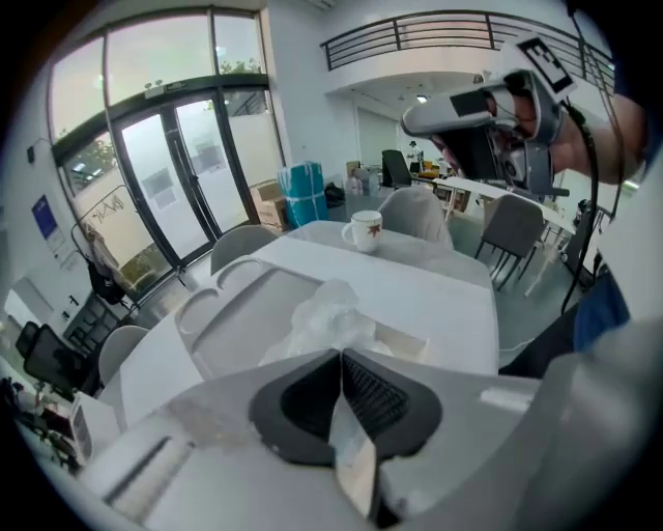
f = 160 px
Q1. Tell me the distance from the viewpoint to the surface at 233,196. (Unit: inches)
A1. 83.9 in

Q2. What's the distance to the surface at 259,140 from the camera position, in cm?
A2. 201.1 cm

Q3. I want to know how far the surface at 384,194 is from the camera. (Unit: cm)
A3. 354.1 cm

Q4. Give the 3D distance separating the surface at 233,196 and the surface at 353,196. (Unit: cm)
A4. 247.9 cm

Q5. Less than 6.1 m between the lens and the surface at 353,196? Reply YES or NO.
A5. YES

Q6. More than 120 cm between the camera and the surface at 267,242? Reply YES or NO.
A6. NO

